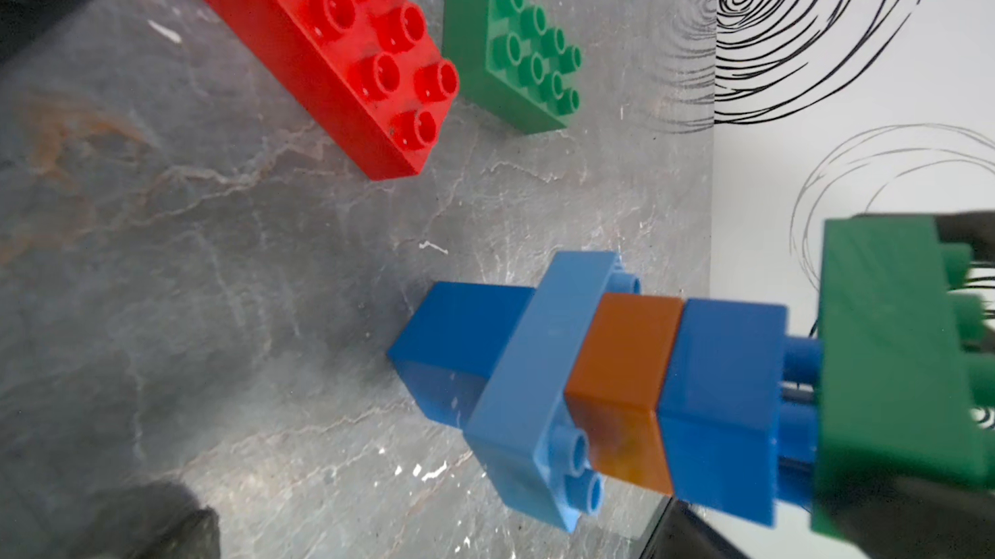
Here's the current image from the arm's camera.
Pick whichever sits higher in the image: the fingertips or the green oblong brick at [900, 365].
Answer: the green oblong brick at [900, 365]
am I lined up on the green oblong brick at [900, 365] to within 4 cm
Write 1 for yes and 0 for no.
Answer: 0
